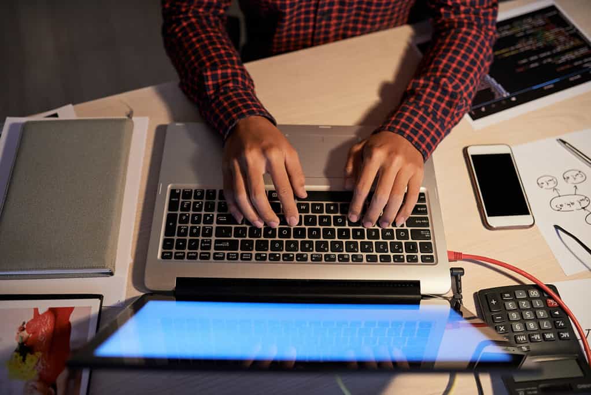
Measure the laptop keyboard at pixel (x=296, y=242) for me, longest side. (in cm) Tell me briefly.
Around 34.3 cm, longest side.
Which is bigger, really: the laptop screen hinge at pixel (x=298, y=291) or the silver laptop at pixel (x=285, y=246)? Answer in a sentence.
It's the silver laptop.
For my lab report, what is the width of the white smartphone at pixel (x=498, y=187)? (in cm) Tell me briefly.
Close to 6.6 cm.
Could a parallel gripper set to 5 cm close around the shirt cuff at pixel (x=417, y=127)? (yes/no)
no
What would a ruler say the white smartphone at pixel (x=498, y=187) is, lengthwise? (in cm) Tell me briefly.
around 12.5 cm
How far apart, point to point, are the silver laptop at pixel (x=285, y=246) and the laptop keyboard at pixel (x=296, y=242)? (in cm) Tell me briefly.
About 1.6 cm, straight-line.
